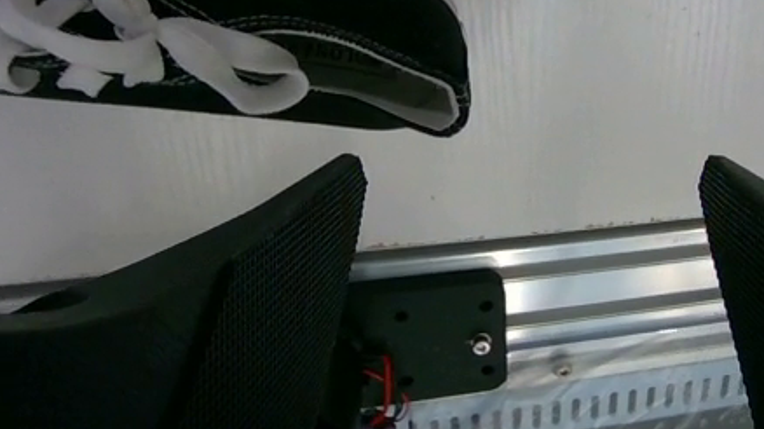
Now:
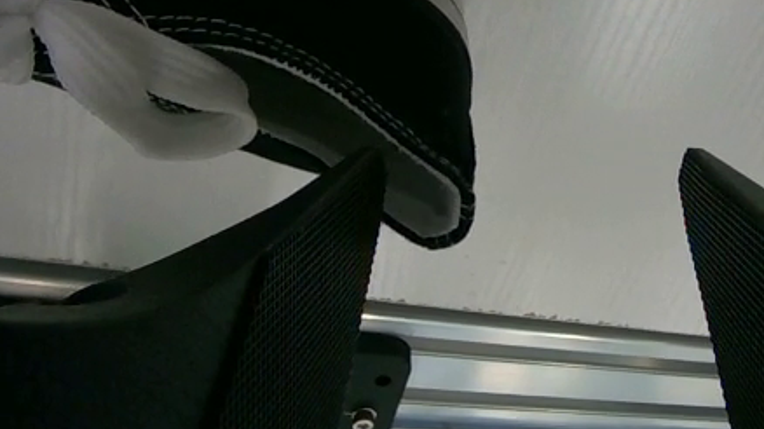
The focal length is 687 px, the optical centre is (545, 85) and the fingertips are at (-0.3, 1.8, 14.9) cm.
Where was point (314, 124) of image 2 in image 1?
[346, 72]
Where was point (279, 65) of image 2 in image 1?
[309, 34]
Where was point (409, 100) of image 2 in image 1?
[406, 41]
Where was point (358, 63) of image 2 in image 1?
[365, 24]
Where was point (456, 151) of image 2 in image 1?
[447, 66]
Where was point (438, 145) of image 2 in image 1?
[431, 63]
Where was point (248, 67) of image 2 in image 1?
[290, 40]
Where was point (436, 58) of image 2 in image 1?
[423, 13]
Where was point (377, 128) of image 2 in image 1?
[385, 60]
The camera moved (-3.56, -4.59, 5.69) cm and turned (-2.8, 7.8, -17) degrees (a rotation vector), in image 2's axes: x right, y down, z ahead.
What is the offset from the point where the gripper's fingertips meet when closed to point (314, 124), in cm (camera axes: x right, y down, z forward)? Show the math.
In image 1: (346, 72)
Lens distortion: small
With the camera's turn undone = (346, 72) rotated by (2.8, -7.8, 17) degrees = (259, -38)
Disparity in y = -38 - 124 = -162 px
Pixels from centre = -38 - 85 = -123 px
Depth = (focal length · move down - pixels from centre · move ahead) / disparity = (687 · (-4.59) - (-123) · 5.69) / (-162) = (-3153.33 - (-699.87)) / (-162) = -2453.46 / (-162) = 15.1 cm
Right of the camera = (x - centre x) · depth / focal length = (314 - 545) · 15.1 / 687 = -5.1 cm
Down from the camera = (y - centre y) · depth / focal length = (124 - 85) · 15.1 / 687 = 0.9 cm
Offset = (right, down, depth) - fingertips = (-5.1, 0.9, 15.1) - (-0.3, 1.8, 14.9) = (-4.8, -0.9, 0.2) cm
If I closed now, would that point be between the fingertips? maybe
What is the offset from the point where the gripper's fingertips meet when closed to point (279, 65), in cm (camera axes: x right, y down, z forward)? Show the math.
In image 1: (309, 34)
Lens distortion: small
With the camera's turn undone = (309, 34) rotated by (2.8, -7.8, 17) degrees = (230, -89)
Disparity in y = -89 - 65 = -154 px
Pixels from centre = -89 - 85 = -174 px
Depth = (focal length · move down - pixels from centre · move ahead) / disparity = (687 · (-4.59) - (-174) · 5.69) / (-154) = (-3153.33 - (-990.06)) / (-154) = -2163.27 / (-154) = 14.0 cm
Right of the camera = (x - centre x) · depth / focal length = (279 - 545) · 14.0 / 687 = -5.4 cm
Down from the camera = (y - centre y) · depth / focal length = (65 - 85) · 14.0 / 687 = -0.4 cm
Offset = (right, down, depth) - fingertips = (-5.4, -0.4, 14.0) - (-0.3, 1.8, 14.9) = (-5.1, -2.2, -0.9) cm
If I closed now, would that point be between the fingertips? no
